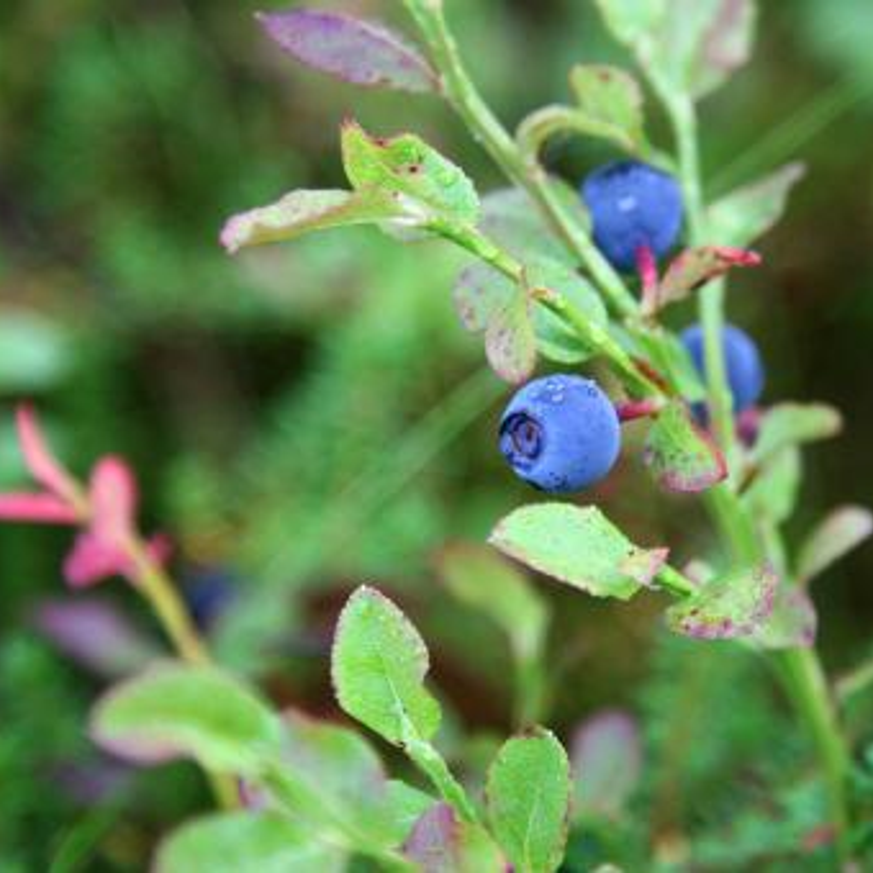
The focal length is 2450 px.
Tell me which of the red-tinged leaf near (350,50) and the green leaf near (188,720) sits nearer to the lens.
the green leaf
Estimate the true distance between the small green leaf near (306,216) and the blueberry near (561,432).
24 mm
